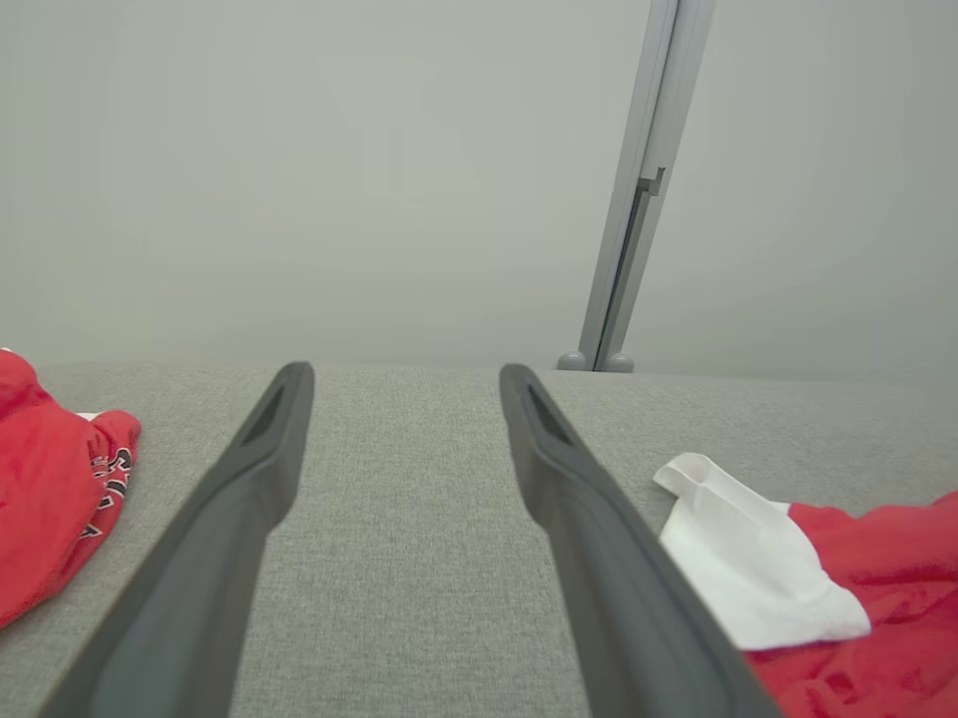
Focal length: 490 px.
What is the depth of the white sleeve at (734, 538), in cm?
22.4
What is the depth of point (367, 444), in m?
0.310
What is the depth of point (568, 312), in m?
0.689
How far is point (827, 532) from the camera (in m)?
0.228
